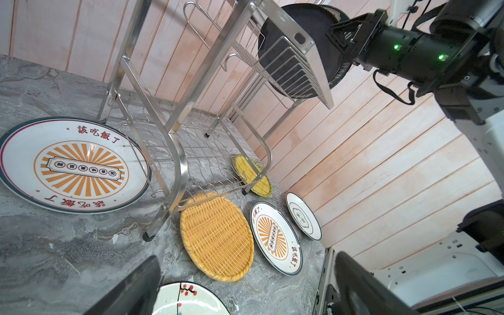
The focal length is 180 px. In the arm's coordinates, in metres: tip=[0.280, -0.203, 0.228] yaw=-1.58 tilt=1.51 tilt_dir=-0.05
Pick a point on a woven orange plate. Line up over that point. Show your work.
Woven orange plate: pixel (216, 232)
Where the gripper would land: below the picture
Error right in the picture ≈ 0.085 m
Error up in the picture ≈ 0.194 m
Picture right, in the arm's axes = (cos(yaw), sin(yaw)) = (cos(-1.58), sin(-1.58)) = (-0.009, -1.000)
Picture up, in the arm's axes = (-sin(yaw), cos(yaw)) = (1.000, -0.009)
Move = error right · picture right + error up · picture up = 0.085 · (-0.009, -1.000) + 0.194 · (1.000, -0.009) = (0.193, -0.087) m
Goal = tip + move = (0.280, -0.203) + (0.193, -0.087) = (0.473, -0.290) m
Distance to move = √(0.193² + (-0.087)²) = 0.212 m
Lined up before moving (within 0.02 m)? 0.212 ≥ 0.02, so no
